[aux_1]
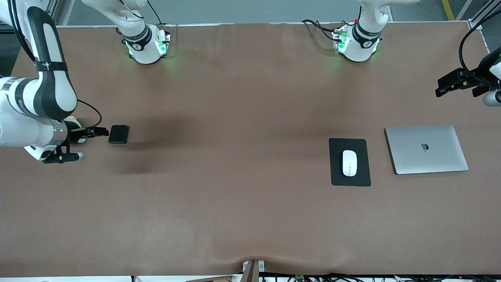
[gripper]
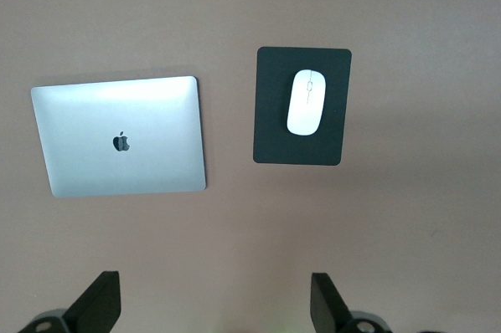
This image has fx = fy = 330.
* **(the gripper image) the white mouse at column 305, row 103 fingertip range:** 45 cm
